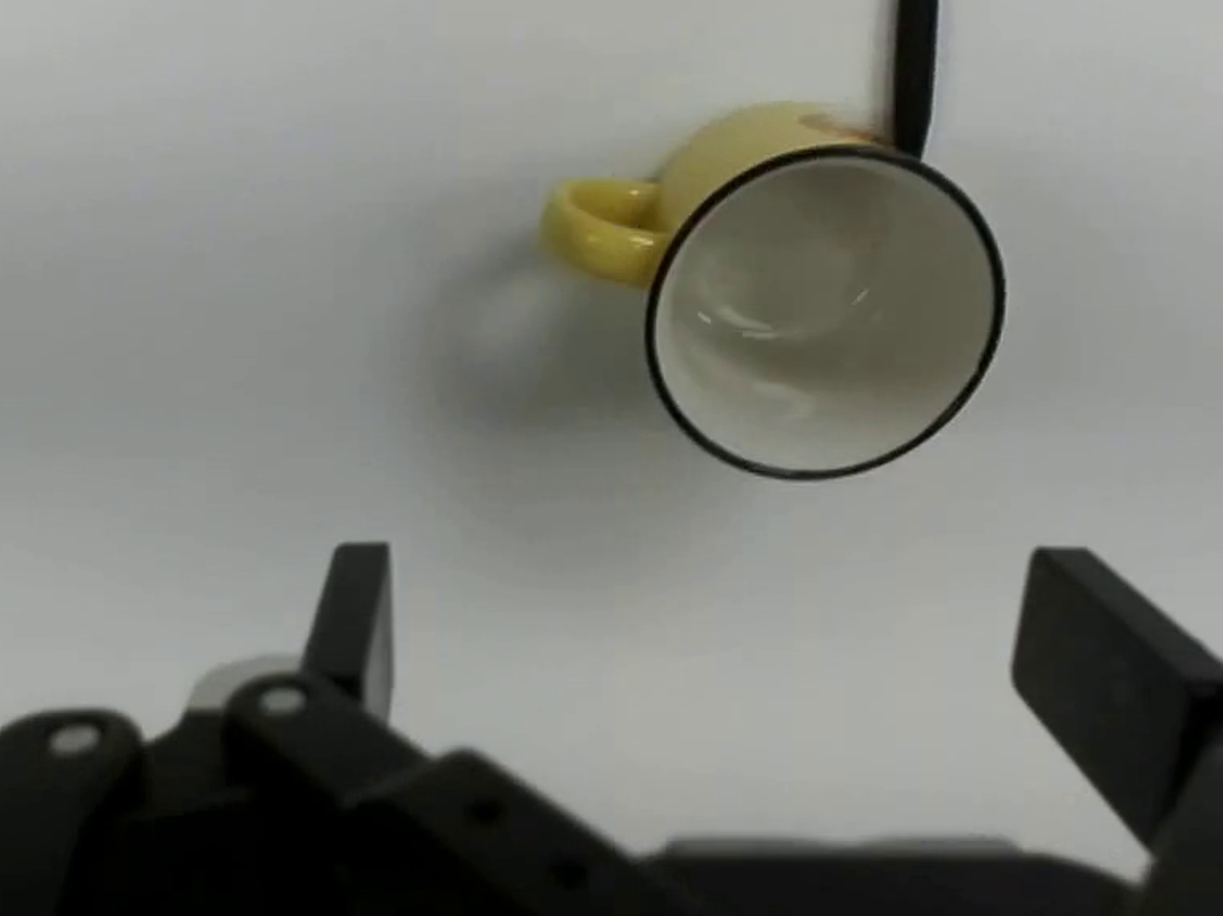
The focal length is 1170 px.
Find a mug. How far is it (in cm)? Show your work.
Position in the image: (802, 243)
Edges: (694, 134), (919, 442)
Apparent size = sqrt((919 - 694)**2 + (442 - 134)**2) = 381 px
Physical size ~ 11.8 cm
Distance = focal length * physical size / apparent size = 1170 * 11.8 / 381 = 36.2 cm
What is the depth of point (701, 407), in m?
0.35
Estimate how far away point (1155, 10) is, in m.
0.36
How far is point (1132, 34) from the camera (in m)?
0.36
